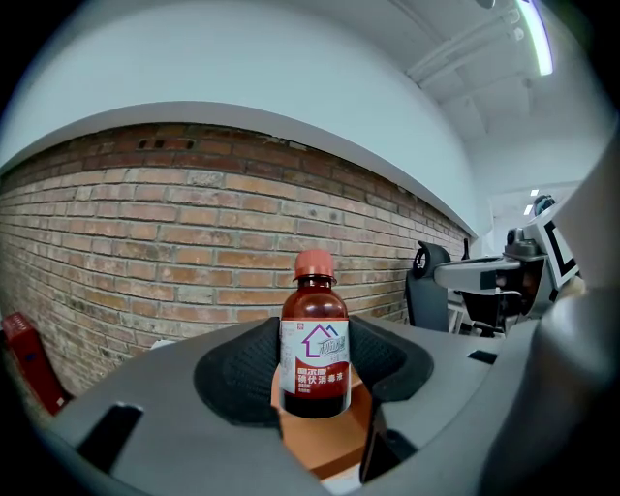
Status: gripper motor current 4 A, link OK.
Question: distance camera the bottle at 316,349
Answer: Around 0.077m

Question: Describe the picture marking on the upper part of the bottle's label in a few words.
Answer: A purple house-shaped outline

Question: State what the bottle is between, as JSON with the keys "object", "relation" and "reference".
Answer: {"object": "bottle", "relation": "between", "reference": "black gripper fingers"}

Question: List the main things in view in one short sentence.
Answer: A brown bottle with a red cap, black gripper fingers, a brick wall, a dark chair and a ceiling light are in view.

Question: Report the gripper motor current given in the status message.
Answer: 4 A

